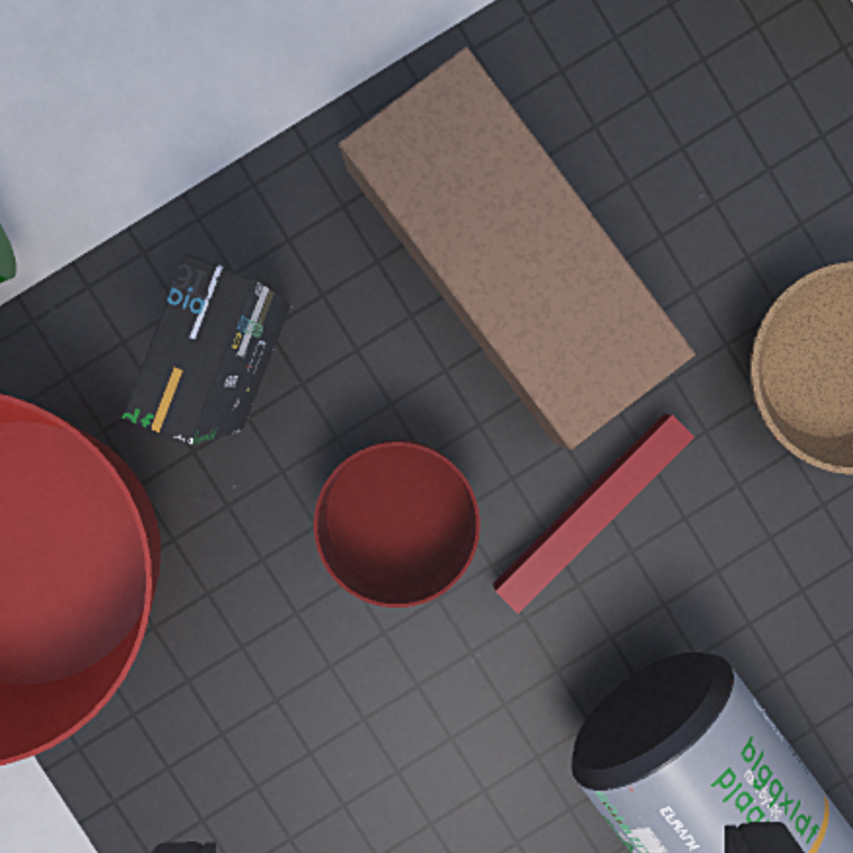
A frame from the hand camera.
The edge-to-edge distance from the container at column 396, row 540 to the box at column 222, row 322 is 3.7cm.
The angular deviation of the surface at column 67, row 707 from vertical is 12°.
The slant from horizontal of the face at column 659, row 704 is 90°.
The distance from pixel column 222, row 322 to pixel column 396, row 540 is 11.4cm.
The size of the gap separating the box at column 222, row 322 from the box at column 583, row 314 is 4.6cm.
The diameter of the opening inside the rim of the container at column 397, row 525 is 5.4cm.
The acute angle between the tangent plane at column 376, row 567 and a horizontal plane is 0°.
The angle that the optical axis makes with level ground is 88°.
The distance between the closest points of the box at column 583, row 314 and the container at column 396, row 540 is 3.4cm.
